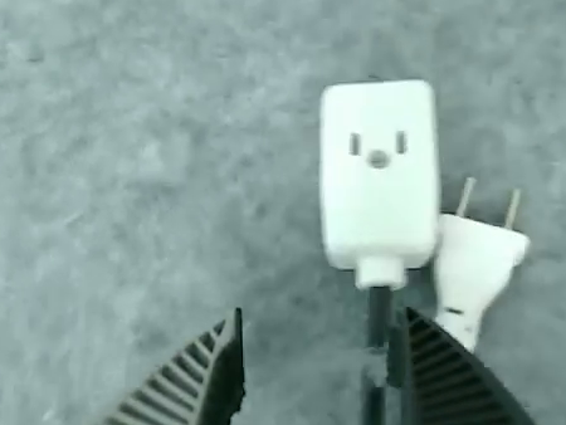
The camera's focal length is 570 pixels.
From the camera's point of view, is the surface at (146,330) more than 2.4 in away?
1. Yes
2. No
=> 1.
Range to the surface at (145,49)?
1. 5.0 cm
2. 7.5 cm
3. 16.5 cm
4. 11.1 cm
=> 3.
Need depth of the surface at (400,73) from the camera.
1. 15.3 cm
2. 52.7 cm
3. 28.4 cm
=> 1.
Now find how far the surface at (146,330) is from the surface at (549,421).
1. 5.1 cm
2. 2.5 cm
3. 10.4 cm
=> 3.
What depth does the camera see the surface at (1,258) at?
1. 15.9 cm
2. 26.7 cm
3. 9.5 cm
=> 1.
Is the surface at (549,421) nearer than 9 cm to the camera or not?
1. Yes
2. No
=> 2.
